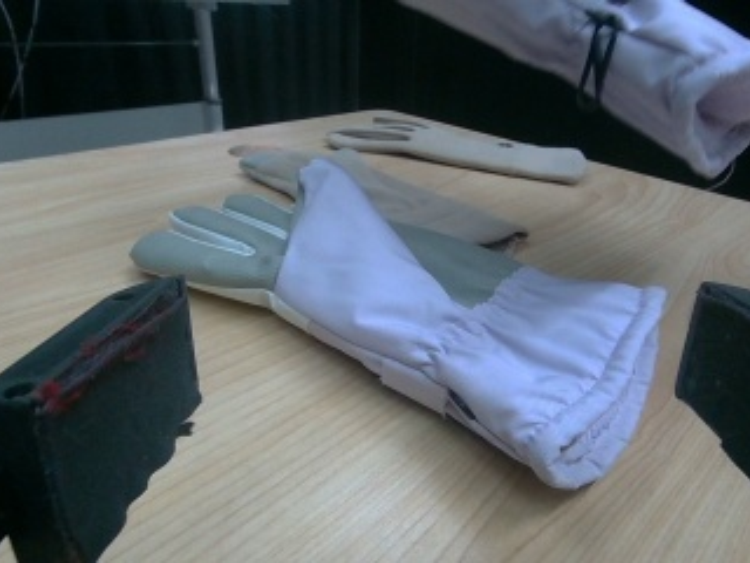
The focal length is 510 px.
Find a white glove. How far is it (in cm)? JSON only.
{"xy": [519, 348], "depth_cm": 18.6}
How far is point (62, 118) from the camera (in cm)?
144.7
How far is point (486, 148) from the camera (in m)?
0.478
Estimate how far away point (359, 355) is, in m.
0.199
